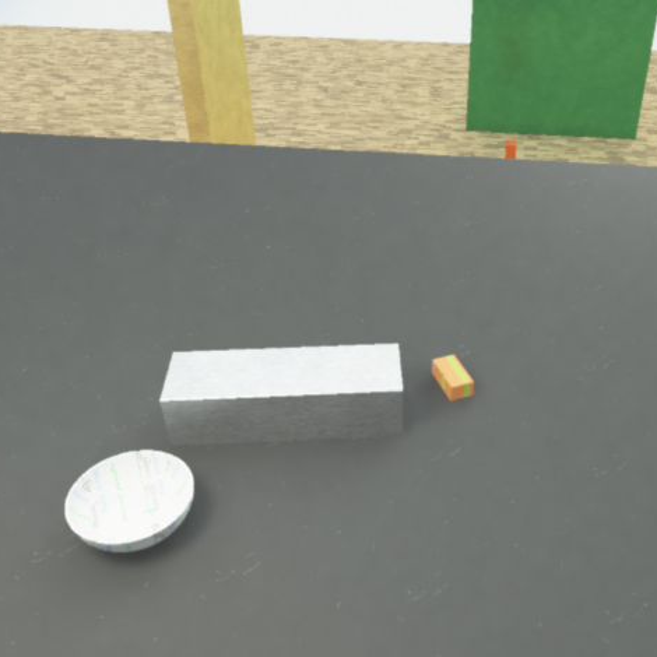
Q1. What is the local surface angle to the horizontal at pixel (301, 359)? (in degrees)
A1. 0°

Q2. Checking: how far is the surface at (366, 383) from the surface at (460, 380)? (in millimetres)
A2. 117 mm

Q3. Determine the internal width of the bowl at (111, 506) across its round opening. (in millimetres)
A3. 102 mm

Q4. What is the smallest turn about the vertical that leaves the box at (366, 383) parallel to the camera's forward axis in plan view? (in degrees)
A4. 87°

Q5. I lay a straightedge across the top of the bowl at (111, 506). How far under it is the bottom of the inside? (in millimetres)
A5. 32 mm

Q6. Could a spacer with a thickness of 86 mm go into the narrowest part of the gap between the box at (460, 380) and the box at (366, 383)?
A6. no

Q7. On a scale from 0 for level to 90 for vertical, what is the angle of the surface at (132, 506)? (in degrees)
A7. 0°

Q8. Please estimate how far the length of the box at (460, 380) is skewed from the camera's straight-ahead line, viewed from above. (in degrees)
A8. 15°

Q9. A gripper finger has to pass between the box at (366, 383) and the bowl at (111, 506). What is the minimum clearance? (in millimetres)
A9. 45 mm

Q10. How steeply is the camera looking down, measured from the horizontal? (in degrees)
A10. 35°

